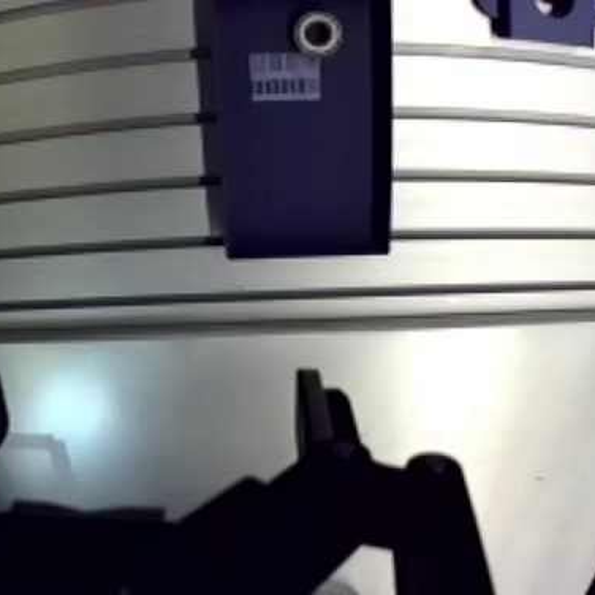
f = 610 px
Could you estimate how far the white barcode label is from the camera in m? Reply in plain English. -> 0.418 m, roughly.
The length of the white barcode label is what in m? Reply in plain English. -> I'd guess 0.051 m.
